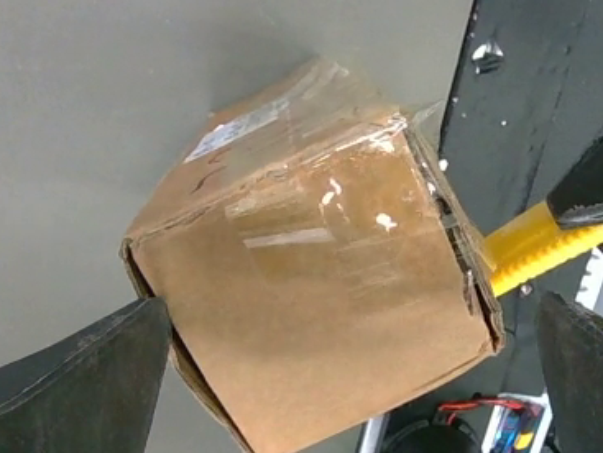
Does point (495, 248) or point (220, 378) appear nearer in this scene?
point (220, 378)

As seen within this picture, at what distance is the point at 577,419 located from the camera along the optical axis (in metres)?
0.12

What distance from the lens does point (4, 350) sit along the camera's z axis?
1.334 feet

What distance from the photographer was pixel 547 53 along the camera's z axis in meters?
0.36

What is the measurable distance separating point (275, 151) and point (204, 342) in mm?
48

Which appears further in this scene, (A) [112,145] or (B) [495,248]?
(A) [112,145]

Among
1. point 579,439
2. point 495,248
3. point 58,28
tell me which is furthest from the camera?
point 58,28

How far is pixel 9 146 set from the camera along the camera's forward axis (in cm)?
37.0

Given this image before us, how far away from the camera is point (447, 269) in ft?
0.49

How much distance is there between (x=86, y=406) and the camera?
0.356 ft

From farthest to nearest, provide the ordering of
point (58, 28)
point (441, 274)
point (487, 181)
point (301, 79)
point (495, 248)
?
1. point (487, 181)
2. point (58, 28)
3. point (301, 79)
4. point (495, 248)
5. point (441, 274)

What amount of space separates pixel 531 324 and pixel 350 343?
295 mm

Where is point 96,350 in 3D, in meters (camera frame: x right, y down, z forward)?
(-0.035, 0.021, 0.113)

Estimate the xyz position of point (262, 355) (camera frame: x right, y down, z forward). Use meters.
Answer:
(-0.009, 0.031, 0.153)

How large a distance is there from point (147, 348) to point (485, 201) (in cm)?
29.1

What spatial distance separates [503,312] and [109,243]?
249mm

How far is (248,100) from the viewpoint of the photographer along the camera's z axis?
344 millimetres

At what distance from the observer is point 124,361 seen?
12.5 cm

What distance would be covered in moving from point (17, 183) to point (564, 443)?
0.34 meters

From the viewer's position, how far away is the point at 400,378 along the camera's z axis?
6.19 inches

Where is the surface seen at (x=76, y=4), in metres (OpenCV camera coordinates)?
(-0.119, -0.118, 0.349)

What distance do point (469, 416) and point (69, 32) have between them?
0.34 m

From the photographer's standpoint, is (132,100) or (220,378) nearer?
(220,378)
